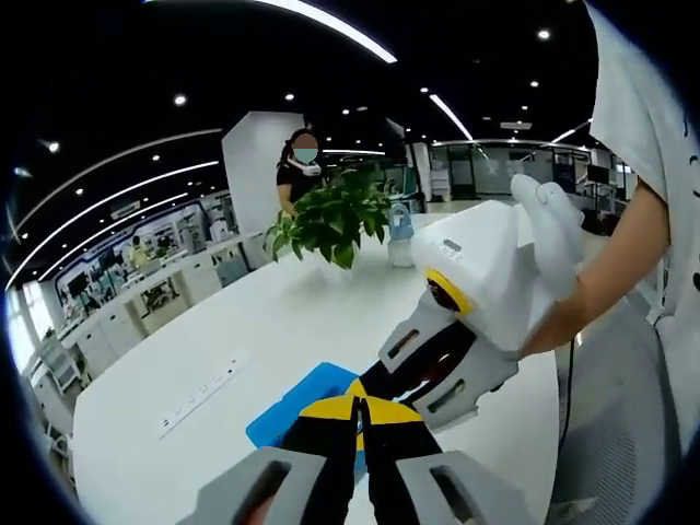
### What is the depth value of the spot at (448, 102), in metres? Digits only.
3.091

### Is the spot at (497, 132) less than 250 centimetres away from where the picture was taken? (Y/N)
N

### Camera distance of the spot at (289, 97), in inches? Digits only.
88.4

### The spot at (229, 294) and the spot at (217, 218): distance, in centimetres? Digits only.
460.0

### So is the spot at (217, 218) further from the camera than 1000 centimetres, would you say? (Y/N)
N

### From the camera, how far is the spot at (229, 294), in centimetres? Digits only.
82.6

